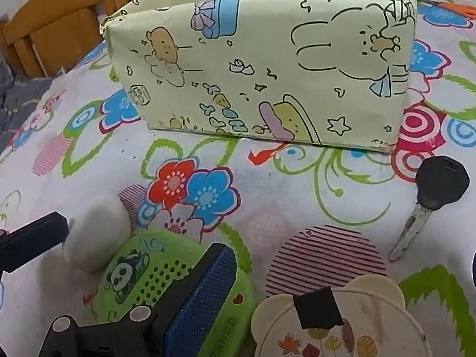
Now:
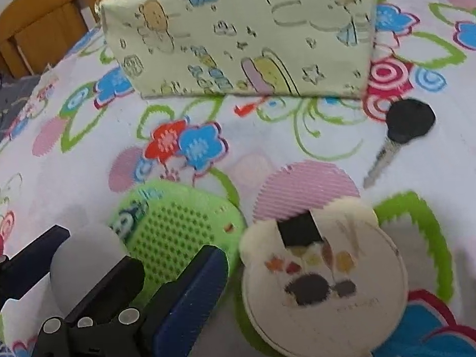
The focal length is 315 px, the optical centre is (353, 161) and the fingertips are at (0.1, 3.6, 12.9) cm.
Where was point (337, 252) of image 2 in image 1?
[359, 336]
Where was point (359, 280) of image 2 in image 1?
out of view
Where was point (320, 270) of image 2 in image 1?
[339, 354]
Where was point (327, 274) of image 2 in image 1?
out of view
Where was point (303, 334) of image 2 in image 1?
out of view
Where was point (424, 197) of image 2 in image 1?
[454, 272]
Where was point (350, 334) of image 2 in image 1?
out of view
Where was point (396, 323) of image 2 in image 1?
out of view
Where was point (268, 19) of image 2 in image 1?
[292, 62]
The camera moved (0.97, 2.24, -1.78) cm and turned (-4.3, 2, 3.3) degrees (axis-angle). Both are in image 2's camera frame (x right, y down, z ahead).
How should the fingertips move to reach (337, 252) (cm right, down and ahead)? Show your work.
In image 1: (359, 336)
Lens distortion: too large to triangulate
Depth: about 13.9 cm
Right of the camera = (x - centre x) * depth / focal length = (337 - 353) * 13.9 / 315 = -0.7 cm
Down from the camera = (y - centre y) * depth / focal length = (252 - 161) * 13.9 / 315 = 4.0 cm
Offset = (right, down, depth) - fingertips = (-0.7, 4.0, 13.9) - (0.1, 3.6, 12.9) = (-0.8, 0.4, 1.0) cm
Is that point where the fingertips would close? maybe
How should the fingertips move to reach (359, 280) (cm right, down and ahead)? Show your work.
In image 1: out of view, so can't triangulate
Depth: about 13.0 cm
Right of the camera: about 0.3 cm
Down from the camera: about 5.2 cm
Offset = (right, down, depth) - fingertips = (0.3, 5.2, 13.0) - (0.1, 3.6, 12.9) = (0.2, 1.6, 0.1) cm
Is that point where the fingertips would close? maybe
